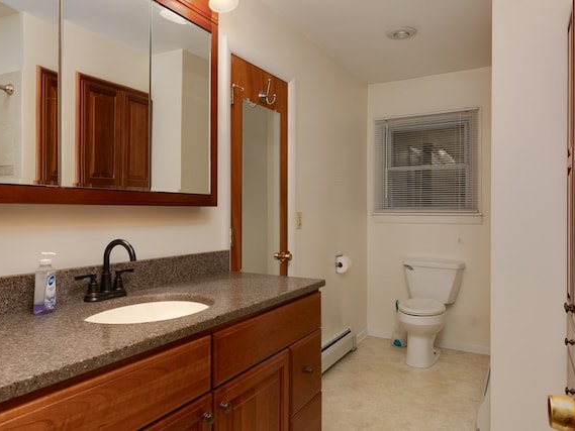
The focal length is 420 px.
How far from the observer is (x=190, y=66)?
1823mm

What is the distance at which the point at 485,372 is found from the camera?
307cm

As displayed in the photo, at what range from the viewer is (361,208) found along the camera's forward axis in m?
3.77

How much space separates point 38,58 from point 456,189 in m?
3.16

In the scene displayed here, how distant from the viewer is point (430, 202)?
144 inches

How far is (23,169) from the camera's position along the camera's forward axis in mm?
1226

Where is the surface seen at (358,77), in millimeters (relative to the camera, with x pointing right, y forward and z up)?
(608, 3669, 1193)

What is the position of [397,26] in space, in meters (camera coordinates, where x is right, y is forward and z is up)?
(0.69, 2.69, 1.19)

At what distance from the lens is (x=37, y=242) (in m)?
1.31

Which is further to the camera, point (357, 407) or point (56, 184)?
point (357, 407)

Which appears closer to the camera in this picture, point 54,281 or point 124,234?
point 54,281

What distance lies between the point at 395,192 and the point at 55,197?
3.04 metres

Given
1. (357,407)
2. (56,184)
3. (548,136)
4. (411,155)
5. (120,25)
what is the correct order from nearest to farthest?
(56,184)
(120,25)
(548,136)
(357,407)
(411,155)

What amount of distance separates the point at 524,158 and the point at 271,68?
4.55 feet

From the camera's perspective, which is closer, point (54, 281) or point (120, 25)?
point (54, 281)

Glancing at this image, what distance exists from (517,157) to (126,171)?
1654 millimetres

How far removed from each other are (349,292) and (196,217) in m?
1.95

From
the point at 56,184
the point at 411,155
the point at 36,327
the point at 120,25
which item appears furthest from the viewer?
the point at 411,155

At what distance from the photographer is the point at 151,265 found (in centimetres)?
163

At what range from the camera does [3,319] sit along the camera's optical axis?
3.72 feet

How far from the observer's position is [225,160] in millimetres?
2068

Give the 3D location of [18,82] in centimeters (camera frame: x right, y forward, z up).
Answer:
(-78, 122, 39)

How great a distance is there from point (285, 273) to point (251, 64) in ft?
3.99
